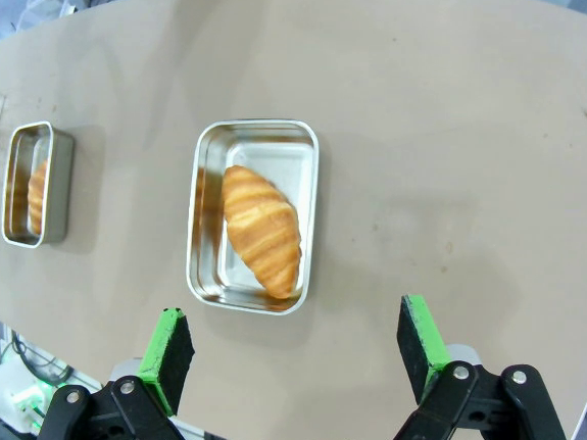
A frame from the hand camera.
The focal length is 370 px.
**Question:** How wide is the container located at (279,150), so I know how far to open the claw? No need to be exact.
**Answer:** Close to 13 cm.

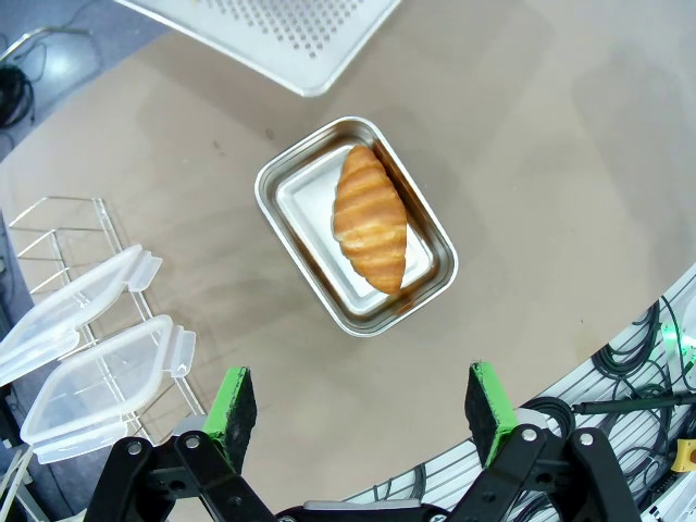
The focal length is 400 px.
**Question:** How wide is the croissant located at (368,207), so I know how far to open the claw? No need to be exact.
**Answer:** Close to 7 cm.

